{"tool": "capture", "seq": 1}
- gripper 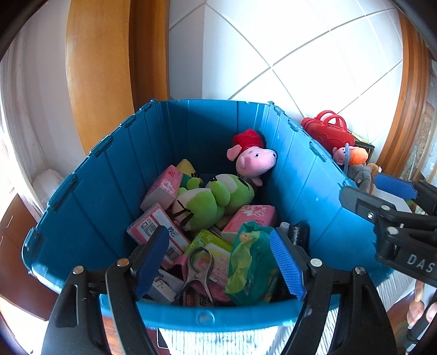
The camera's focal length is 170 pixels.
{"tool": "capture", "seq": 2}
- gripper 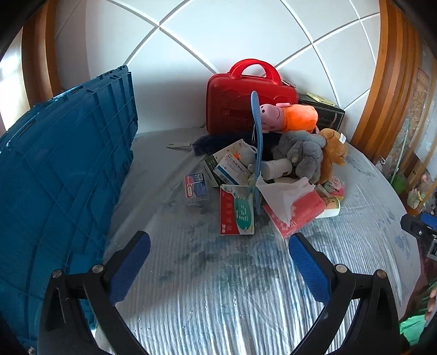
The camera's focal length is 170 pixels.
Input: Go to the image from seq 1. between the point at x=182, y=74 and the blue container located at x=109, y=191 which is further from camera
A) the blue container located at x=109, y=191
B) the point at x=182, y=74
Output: B
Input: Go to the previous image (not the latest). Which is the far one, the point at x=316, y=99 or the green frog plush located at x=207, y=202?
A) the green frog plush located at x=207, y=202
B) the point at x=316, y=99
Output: B
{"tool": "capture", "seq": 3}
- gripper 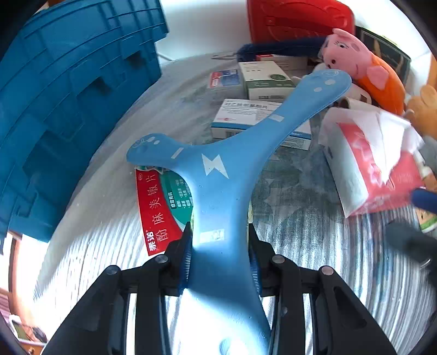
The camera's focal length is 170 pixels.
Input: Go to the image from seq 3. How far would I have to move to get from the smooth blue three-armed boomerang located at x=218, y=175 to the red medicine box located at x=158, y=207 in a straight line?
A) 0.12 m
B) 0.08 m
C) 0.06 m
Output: B
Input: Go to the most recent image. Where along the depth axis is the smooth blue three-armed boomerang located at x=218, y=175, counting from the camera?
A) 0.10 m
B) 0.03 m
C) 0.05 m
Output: A
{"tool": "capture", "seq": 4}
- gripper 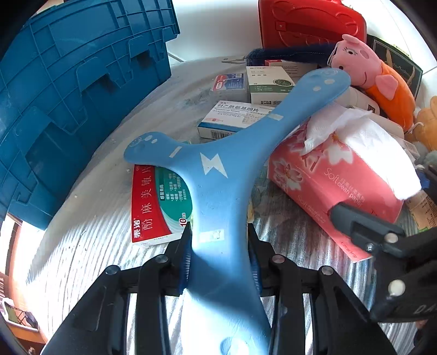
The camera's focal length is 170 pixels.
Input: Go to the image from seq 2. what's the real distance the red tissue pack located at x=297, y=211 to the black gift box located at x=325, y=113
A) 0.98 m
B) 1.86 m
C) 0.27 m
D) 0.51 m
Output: D
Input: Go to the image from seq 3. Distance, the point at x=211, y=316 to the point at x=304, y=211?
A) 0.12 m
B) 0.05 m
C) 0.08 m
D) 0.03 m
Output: A
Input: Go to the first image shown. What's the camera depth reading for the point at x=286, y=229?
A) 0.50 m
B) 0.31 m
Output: B
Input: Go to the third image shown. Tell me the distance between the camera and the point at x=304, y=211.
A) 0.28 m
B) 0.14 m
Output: B
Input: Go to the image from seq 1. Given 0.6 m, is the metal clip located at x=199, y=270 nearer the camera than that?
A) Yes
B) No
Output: A
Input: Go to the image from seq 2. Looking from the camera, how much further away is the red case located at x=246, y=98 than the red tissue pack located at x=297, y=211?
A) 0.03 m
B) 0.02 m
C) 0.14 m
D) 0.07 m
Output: C
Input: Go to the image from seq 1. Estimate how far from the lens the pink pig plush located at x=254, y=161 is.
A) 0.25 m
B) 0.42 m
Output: B
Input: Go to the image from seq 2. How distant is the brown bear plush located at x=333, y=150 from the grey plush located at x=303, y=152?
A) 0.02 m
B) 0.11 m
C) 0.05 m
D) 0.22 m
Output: B
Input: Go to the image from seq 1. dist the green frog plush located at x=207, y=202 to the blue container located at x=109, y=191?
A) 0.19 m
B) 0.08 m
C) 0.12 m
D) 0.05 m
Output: A
